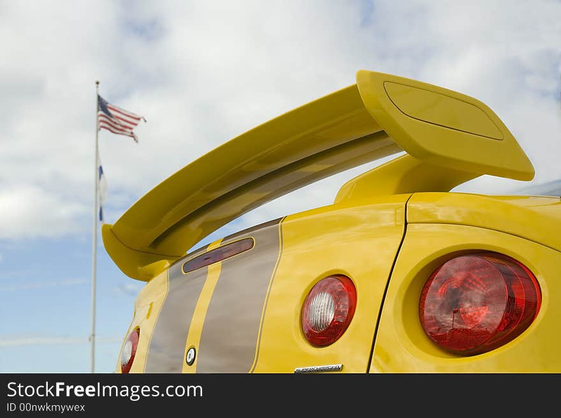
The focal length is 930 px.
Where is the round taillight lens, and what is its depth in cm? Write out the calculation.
Position in the image: (479, 302)
Edges: (421, 320), (537, 284)
Apparent span = √((537 - 421)² + (320 - 284)²) = 121 px
Physical span ≈ 18.3 cm
Depth = focal length × physical span / apparent span = 930 × 18.3 / 121 = 140.7 cm
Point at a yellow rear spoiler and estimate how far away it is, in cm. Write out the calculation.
Position in the image: (319, 154)
Edges: (102, 230), (491, 112)
Apparent span = √((491 - 102)² + (230 - 112)²) = 407 px
Physical span ≈ 78.9 cm
Depth = focal length × physical span / apparent span = 930 × 78.9 / 407 = 180.3 cm
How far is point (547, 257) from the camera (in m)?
1.404
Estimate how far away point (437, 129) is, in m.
1.578
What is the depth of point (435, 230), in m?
1.485
